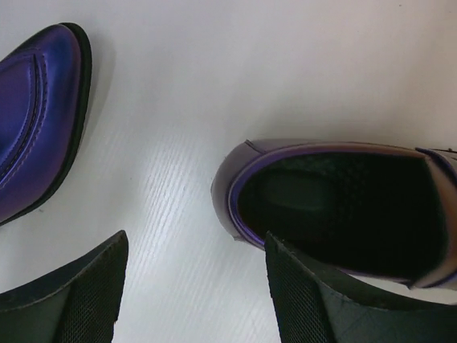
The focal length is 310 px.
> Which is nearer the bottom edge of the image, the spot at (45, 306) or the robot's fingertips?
the spot at (45, 306)
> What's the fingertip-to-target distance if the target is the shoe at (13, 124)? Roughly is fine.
roughly 18 cm
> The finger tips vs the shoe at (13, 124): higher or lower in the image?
lower
